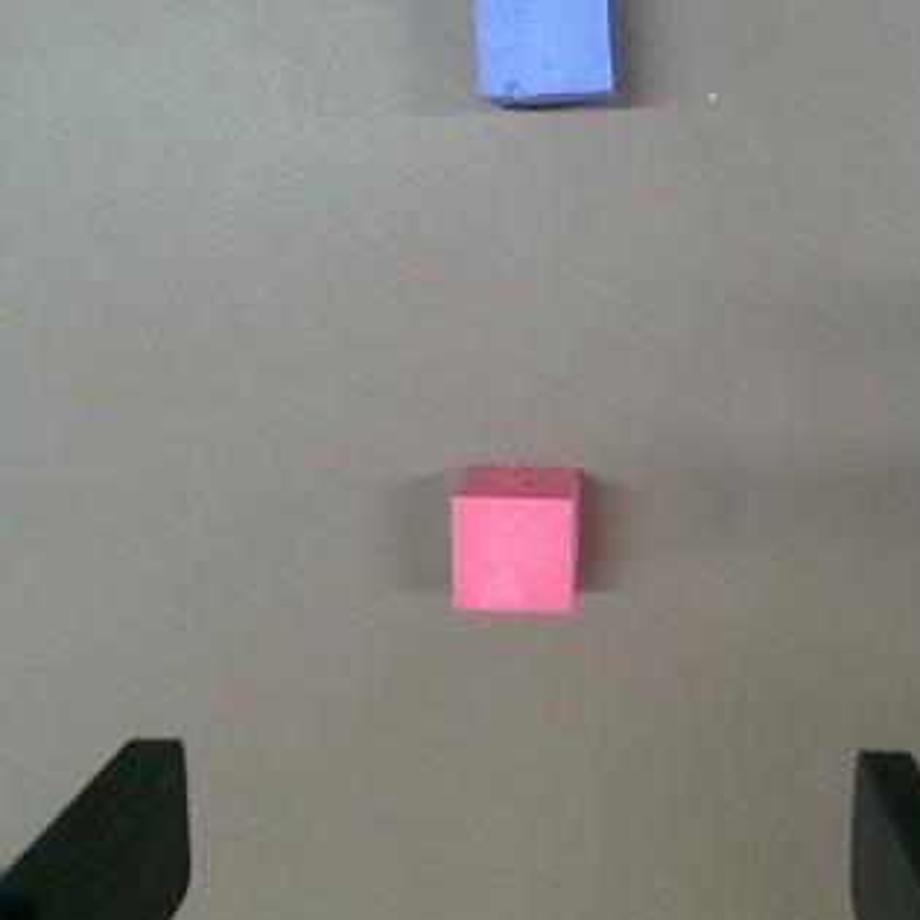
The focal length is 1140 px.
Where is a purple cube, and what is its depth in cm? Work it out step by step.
Location: (544, 33)
Edge pixels: (473, 37), (613, 29)
Size in pixels = sqrt((613 - 473)^2 + (37 - 29)^2) = 140 px
Real size: about 6.4 cm
Distance from the camera = focal length * real size / size in pixels = 1140 * 6.4 / 140 = 52.1 cm
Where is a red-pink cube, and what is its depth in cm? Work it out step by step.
Location: (515, 541)
Edge pixels: (451, 538), (579, 538)
Size in pixels = 579 - 451 = 128 px
Real size: about 6.4 cm
Distance from the camera = focal length * real size / size in pixels = 1140 * 6.4 / 128 = 57.0 cm
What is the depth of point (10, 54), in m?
0.580
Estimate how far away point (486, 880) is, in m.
0.660
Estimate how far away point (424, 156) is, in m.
0.584
